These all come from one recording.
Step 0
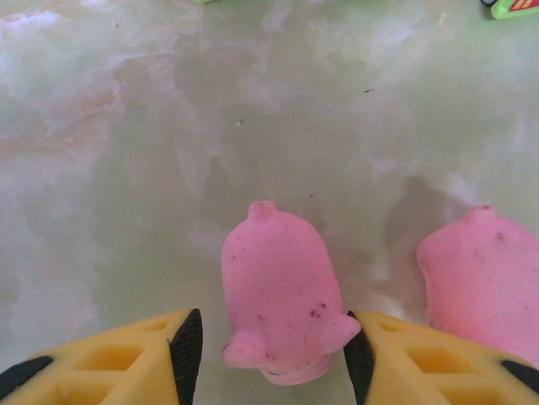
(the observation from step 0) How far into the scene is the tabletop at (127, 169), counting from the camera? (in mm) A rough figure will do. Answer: roughly 109 mm
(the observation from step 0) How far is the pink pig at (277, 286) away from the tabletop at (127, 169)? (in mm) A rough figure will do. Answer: roughly 65 mm
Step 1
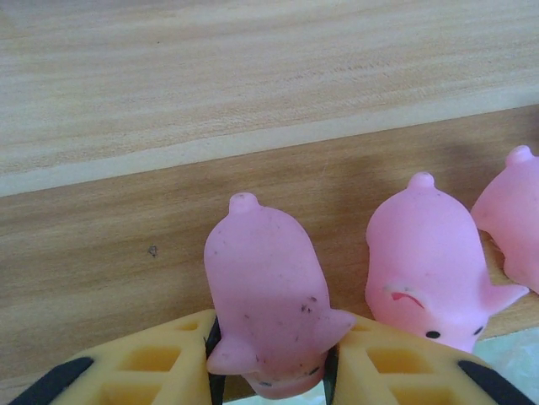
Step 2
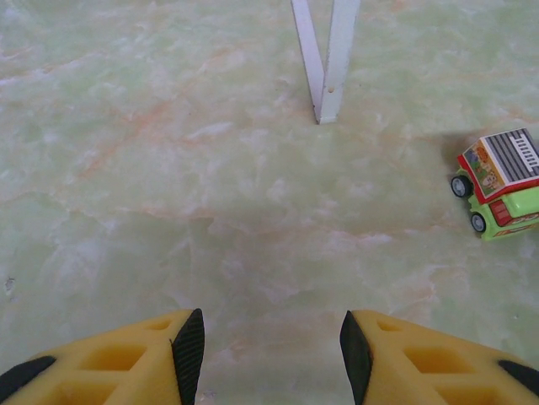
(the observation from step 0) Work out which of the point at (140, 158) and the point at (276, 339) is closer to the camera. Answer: the point at (276, 339)
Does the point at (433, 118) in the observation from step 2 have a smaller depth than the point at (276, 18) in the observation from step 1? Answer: no
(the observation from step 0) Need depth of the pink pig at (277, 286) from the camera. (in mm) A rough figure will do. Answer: roughly 80 mm
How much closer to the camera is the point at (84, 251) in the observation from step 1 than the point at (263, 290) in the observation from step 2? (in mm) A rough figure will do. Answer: 72 mm
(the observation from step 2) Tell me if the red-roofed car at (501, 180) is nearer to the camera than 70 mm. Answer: no
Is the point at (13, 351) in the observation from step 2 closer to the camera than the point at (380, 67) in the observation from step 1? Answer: no
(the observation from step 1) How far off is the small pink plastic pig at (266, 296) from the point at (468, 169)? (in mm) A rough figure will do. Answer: roughly 93 mm
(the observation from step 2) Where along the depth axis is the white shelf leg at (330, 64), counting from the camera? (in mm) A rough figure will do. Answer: roughly 165 mm
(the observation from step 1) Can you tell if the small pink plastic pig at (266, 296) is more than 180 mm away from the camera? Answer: no
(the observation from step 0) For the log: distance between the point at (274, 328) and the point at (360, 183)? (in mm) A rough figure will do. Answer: roughly 53 mm
